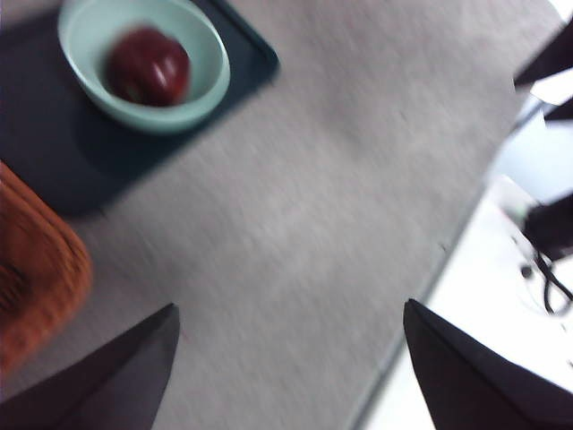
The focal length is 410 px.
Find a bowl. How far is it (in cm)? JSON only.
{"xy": [90, 24], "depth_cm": 33.0}
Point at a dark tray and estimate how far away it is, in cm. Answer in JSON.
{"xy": [76, 157], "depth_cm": 32.4}
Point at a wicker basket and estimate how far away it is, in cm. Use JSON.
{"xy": [45, 260], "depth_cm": 25.0}
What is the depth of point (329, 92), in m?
0.457
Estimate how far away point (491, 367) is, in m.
0.083
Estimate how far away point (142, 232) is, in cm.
32.4
